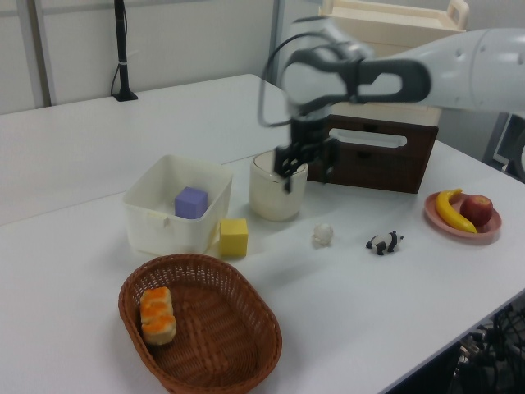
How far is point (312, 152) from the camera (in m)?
1.02
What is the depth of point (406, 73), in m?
0.69
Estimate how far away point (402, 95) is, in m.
0.70
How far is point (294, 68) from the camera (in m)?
0.80
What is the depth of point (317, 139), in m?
0.98
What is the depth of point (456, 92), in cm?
67.5
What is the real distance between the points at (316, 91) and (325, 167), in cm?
30.3
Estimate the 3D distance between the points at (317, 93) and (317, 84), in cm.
1.5
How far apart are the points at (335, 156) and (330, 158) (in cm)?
1.7
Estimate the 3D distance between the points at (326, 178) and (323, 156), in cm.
6.1
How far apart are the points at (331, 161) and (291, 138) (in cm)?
11.7
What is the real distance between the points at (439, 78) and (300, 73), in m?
0.21
